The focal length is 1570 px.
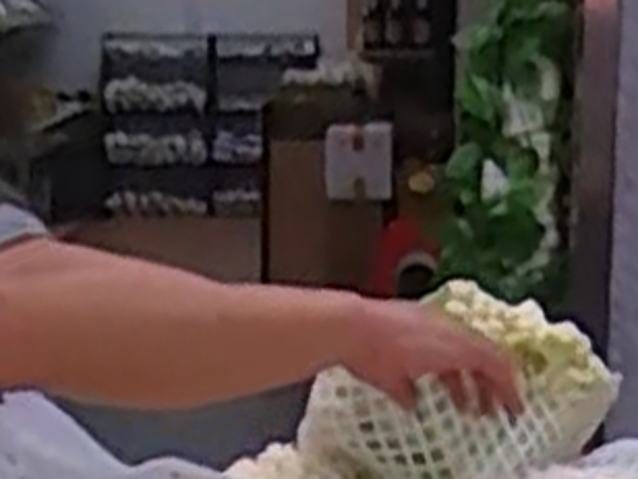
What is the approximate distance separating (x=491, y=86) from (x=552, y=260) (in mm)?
304

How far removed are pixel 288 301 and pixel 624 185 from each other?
4.841ft

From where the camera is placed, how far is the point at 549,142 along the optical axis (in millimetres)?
2432

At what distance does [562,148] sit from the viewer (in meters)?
2.43

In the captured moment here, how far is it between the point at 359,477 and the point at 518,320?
17.9 cm

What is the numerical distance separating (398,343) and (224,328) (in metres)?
0.12

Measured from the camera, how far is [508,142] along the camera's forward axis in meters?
2.48

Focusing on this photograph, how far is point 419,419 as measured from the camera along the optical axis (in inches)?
47.97

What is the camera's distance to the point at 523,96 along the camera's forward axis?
243.2 cm

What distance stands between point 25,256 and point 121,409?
0.413 ft

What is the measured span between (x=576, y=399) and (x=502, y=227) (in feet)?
4.27

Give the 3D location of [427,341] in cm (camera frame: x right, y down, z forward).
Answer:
(7.0, 6.6, 101.4)

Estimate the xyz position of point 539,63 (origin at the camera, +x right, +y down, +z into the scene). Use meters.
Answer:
(0.342, -0.273, 2.419)

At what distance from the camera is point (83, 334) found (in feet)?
3.05

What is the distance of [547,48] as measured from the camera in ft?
7.93

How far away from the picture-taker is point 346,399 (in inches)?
48.44

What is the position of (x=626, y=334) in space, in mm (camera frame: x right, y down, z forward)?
(486, 151, 2471)

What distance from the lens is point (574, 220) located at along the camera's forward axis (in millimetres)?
2494
